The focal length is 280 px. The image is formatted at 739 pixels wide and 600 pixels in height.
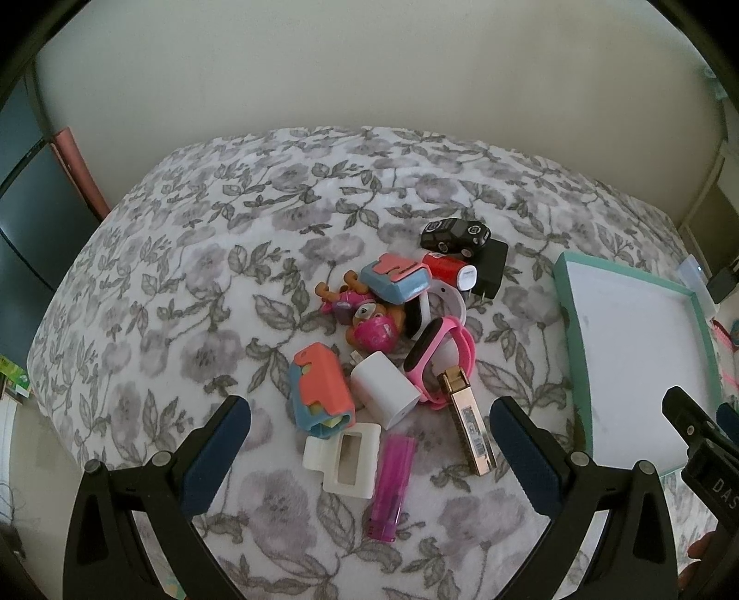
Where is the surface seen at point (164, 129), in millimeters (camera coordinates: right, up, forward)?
(-601, 553, 532)

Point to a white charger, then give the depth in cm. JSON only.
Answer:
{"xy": [386, 388], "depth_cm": 17.7}

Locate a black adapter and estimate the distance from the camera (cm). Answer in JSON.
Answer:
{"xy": [491, 268], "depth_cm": 23.8}

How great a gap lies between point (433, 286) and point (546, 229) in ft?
0.618

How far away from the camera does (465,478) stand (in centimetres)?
17.7

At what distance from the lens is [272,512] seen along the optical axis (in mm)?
170

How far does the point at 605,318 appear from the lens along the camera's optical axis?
0.739 ft

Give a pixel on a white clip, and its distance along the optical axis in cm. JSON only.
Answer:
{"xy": [344, 459], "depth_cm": 17.4}

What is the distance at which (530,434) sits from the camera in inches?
3.09

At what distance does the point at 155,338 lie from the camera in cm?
25.4

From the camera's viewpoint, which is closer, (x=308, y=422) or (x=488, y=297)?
(x=308, y=422)

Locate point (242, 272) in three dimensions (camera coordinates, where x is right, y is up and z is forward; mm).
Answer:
(-138, 50, 288)

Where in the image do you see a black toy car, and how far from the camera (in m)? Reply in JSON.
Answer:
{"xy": [455, 236], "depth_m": 0.241}

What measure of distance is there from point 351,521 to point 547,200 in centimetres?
44.2

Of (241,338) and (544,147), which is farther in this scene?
(544,147)

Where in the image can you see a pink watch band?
[437,358]

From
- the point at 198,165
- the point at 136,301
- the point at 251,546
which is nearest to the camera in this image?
the point at 251,546

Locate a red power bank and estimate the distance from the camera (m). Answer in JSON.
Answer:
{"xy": [451, 270], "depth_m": 0.216}

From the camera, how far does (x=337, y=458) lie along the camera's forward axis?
0.567 feet

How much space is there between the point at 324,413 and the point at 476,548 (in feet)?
0.511

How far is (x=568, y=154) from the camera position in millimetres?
383

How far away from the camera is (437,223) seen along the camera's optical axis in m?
0.261

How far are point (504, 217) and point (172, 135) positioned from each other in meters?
0.876
